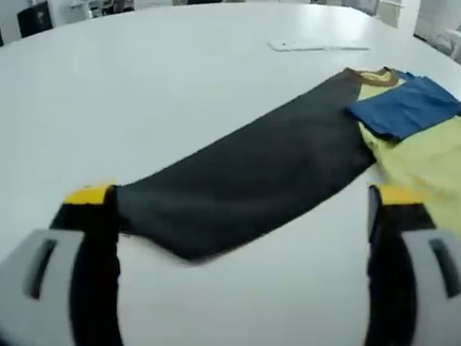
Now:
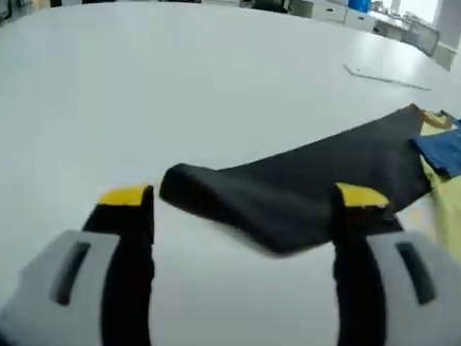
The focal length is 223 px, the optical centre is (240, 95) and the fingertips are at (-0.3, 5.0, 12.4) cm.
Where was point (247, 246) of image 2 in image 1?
[163, 258]
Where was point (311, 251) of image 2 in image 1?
[235, 252]
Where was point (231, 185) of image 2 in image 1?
[139, 198]
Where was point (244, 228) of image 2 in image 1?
[157, 239]
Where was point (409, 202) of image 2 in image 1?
[348, 181]
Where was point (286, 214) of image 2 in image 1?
[198, 219]
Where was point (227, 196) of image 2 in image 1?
[131, 212]
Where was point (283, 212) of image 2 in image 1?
[194, 217]
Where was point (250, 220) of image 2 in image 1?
[159, 232]
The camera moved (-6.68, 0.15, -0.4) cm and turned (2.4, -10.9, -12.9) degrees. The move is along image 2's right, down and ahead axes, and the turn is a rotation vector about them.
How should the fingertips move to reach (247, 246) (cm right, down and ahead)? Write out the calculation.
Match in image 1: (163, 258)
Lens distortion: too large to triangulate
Depth ≈ 14.2 cm
Right of the camera ≈ 0.5 cm
Down from the camera ≈ 11.5 cm
Offset = (right, down, depth) − fingertips = (0.5, 11.5, 14.2) − (-0.3, 5.0, 12.4) = (0.8, 6.5, 1.8) cm
Between the fingers? no
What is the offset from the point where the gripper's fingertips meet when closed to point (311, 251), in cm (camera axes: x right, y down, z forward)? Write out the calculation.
Match in image 1: (235, 252)
Lens distortion: too large to triangulate
Depth ≈ 13.9 cm
Right of the camera ≈ 5.7 cm
Down from the camera ≈ 12.4 cm
Offset = (right, down, depth) − fingertips = (5.7, 12.4, 13.9) − (-0.3, 5.0, 12.4) = (6.0, 7.4, 1.5) cm
Between the fingers? no
